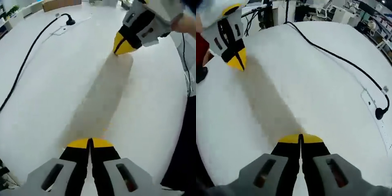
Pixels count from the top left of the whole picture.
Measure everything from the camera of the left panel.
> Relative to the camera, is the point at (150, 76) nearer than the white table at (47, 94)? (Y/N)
N
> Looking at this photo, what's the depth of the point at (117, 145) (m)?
0.144
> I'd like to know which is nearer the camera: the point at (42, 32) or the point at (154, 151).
point at (154, 151)
